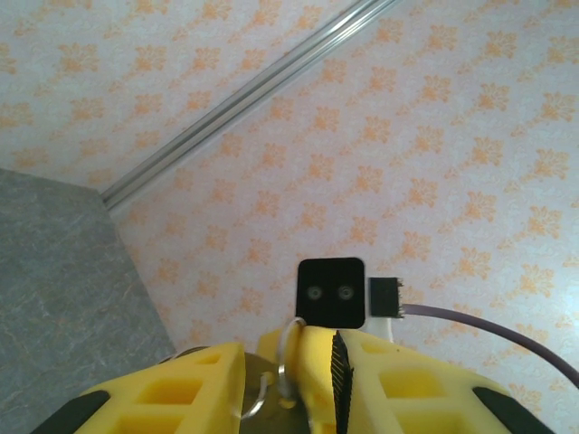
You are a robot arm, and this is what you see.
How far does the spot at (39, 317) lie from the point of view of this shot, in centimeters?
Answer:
45.2 cm
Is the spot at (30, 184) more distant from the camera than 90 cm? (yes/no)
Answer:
no
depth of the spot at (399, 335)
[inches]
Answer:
23.7 in
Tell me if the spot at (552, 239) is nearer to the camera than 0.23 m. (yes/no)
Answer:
no
